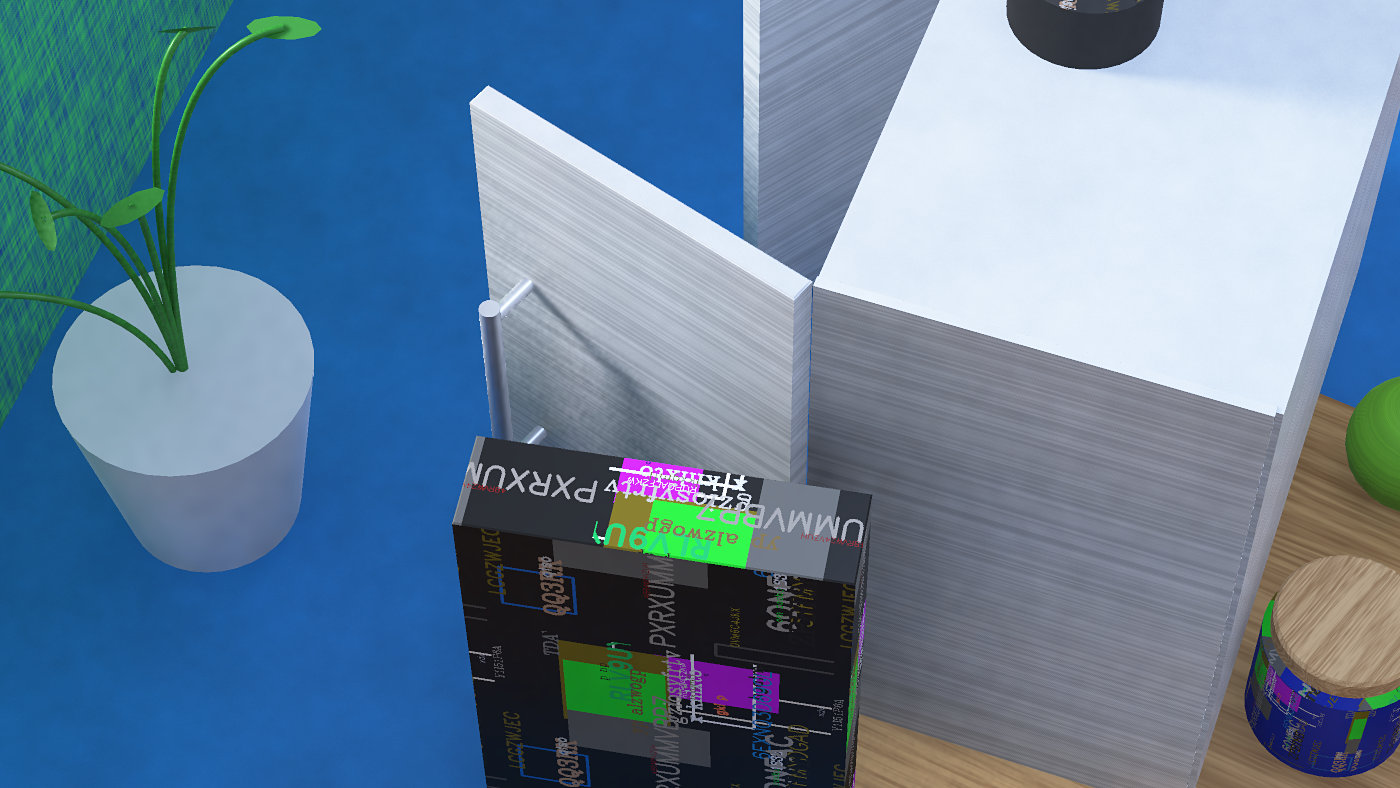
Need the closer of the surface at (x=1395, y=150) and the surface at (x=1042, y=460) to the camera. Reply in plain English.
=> I'd say the surface at (x=1042, y=460).
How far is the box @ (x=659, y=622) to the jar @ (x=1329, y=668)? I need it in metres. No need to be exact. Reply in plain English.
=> Looks like 0.4m.
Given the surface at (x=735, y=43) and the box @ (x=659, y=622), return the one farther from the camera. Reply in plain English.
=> I think the surface at (x=735, y=43).
